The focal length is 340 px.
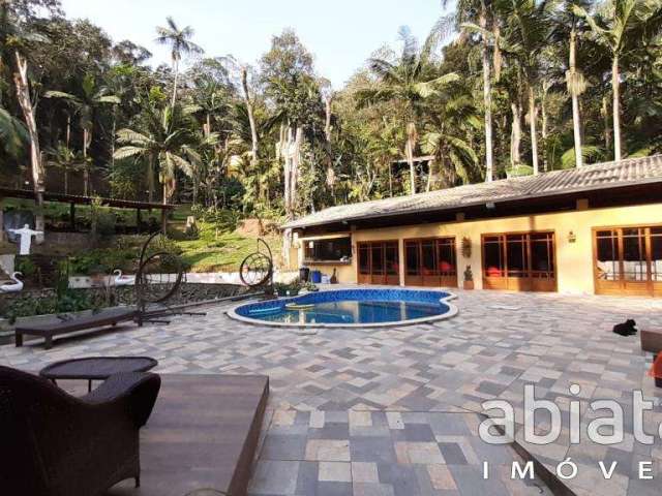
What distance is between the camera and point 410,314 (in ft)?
32.4

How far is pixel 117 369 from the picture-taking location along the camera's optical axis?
2926 millimetres

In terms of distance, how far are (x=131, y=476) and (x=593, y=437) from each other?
3341 mm

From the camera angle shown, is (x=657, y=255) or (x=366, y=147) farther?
(x=366, y=147)

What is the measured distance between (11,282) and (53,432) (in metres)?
15.4

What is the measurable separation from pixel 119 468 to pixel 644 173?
1259cm

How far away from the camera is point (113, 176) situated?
87.7ft

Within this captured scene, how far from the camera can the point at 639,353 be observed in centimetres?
471

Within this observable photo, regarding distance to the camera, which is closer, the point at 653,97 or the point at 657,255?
the point at 657,255

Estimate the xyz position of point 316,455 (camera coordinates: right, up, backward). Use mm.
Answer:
(-116, -1600, -2605)

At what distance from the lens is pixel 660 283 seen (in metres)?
9.45

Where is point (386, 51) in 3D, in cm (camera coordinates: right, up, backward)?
(371, 1320, -2262)

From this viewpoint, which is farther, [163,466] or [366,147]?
[366,147]

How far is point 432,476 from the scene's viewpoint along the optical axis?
7.61 feet

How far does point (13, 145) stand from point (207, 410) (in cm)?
2193

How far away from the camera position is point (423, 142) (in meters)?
21.1

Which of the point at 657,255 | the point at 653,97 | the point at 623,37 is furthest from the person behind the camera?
the point at 653,97

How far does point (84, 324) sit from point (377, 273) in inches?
460

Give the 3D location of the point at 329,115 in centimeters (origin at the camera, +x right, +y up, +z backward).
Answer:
(-11, 900, -2288)

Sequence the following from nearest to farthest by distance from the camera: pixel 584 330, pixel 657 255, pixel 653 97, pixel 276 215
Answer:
pixel 584 330 → pixel 657 255 → pixel 653 97 → pixel 276 215

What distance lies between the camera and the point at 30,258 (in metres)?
14.4

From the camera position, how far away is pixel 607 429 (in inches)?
113

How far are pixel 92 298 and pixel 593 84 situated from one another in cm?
2368
